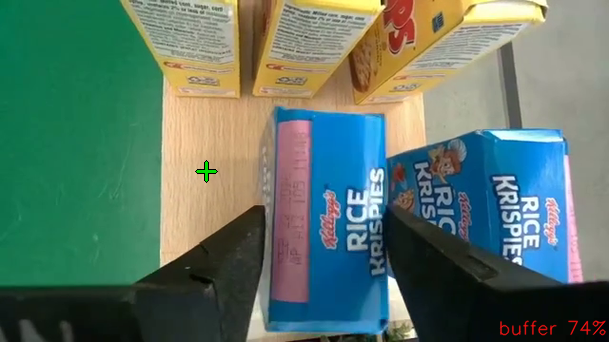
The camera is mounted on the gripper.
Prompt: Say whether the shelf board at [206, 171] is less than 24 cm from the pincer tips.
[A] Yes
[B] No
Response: A

